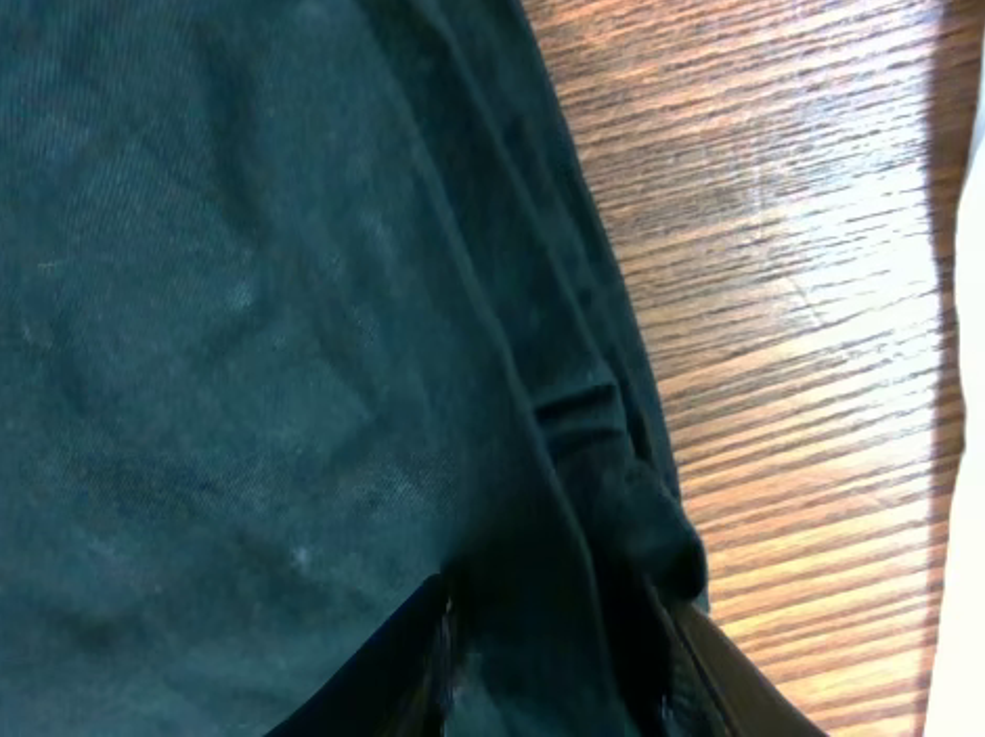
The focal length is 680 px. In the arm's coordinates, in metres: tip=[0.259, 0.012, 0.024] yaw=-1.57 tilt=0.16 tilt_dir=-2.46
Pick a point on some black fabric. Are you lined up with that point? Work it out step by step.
Black fabric: at (271, 384)
Where the gripper would land: (544, 557)
Offset right in the picture ≈ -0.040 m
Offset up in the picture ≈ 0.022 m
Picture right, in the arm's axes = (cos(yaw), sin(yaw)) = (cos(-1.57), sin(-1.57)) = (0.001, -1.000)
Picture up, in the arm's axes = (-sin(yaw), cos(yaw)) = (1.000, 0.001)
Move = offset right * picture right + offset up * picture up = -0.040 * (0.001, -1.000) + 0.022 * (1.000, 0.001) = (0.022, 0.040) m
New position = tip + move = (0.259, 0.012) + (0.022, 0.040) = (0.281, 0.052) m
Length of the move = sqrt(0.022^2 + 0.040^2) = 0.046 m
Lined up (within 0.02 m)? 0.046 >= 0.02, so no
